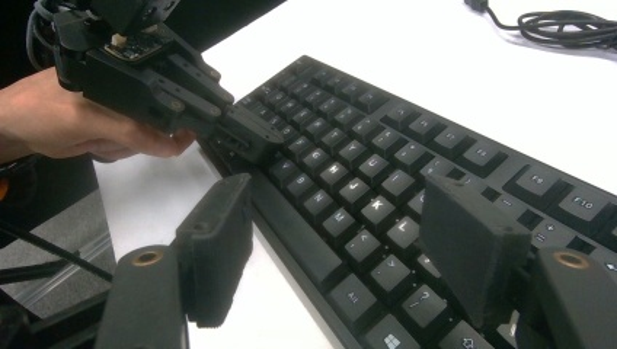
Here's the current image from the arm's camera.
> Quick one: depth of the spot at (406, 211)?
16.0 cm
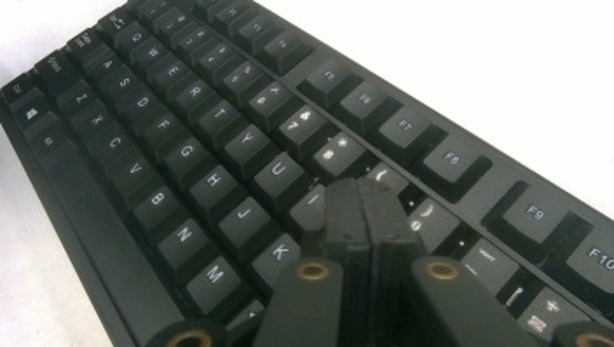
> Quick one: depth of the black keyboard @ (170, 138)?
14.9 cm
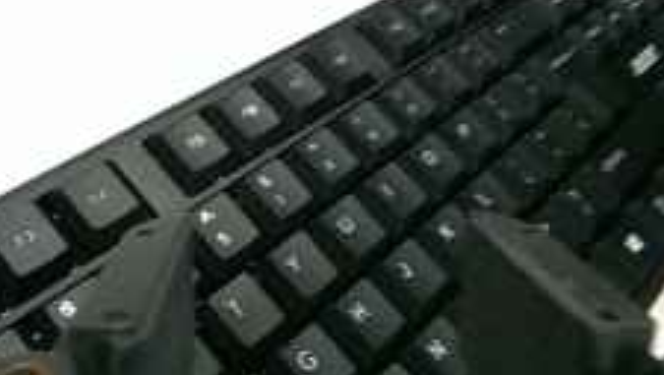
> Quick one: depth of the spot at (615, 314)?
7.4 cm
